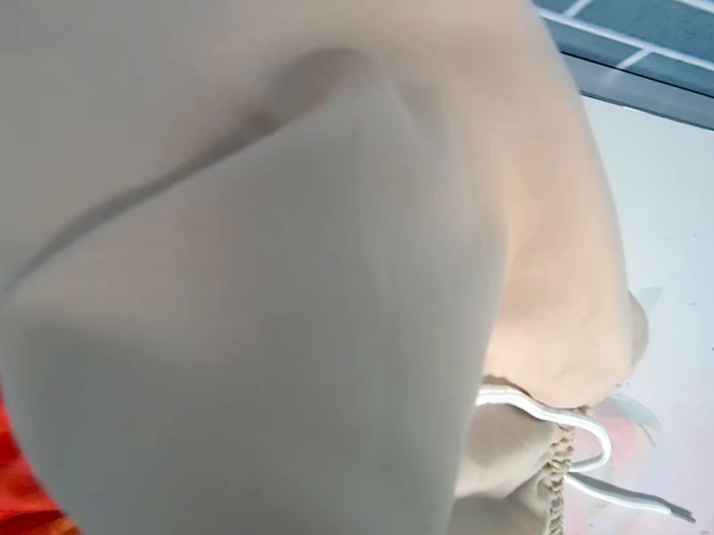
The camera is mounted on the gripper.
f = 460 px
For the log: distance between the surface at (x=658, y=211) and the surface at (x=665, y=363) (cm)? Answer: Around 9.3 cm, point to point.
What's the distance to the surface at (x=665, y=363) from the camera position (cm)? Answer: Somewhere near 30.9 cm.
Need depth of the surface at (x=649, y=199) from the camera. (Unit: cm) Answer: 31.3 cm or so.
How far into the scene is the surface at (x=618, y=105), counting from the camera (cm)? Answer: The camera is 31.1 cm from the surface at (x=618, y=105).
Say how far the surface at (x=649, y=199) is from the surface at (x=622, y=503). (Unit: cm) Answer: 18.1 cm
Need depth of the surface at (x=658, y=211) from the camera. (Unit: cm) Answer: I'd estimate 31.4 cm.
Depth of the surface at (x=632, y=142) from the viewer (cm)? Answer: Somewhere near 31.2 cm.
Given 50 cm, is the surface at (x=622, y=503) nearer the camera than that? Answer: yes
